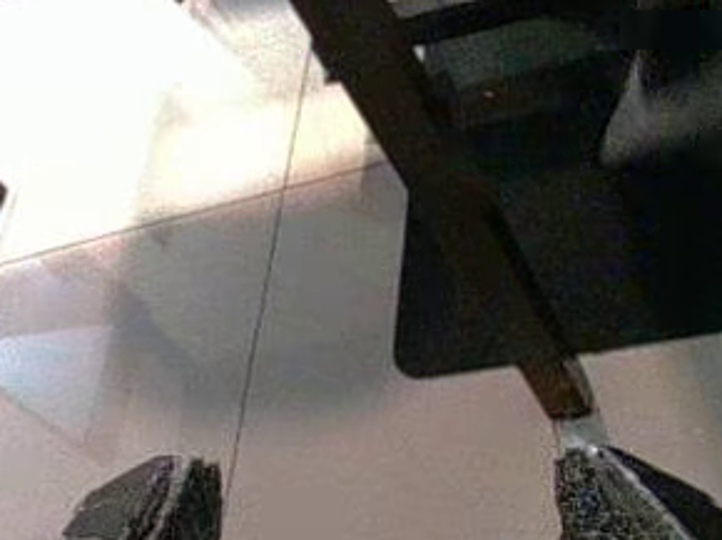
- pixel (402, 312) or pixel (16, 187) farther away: pixel (16, 187)
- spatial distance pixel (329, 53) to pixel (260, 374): 52.9 cm
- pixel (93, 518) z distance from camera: 9.0 cm
